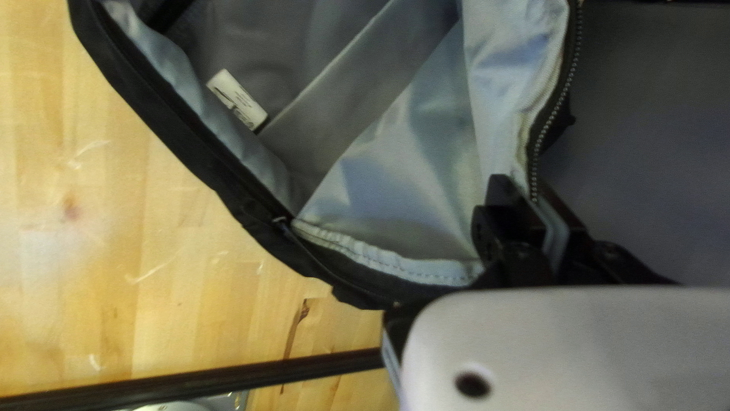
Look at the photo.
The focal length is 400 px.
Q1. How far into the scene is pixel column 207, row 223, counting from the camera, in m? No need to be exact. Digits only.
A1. 0.37

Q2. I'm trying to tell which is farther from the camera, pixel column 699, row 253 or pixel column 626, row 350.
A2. pixel column 699, row 253

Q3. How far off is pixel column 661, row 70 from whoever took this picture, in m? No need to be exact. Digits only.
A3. 0.52

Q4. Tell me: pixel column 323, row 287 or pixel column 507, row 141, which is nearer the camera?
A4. pixel column 507, row 141

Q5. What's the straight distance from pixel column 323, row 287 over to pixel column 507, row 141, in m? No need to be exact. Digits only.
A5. 0.35

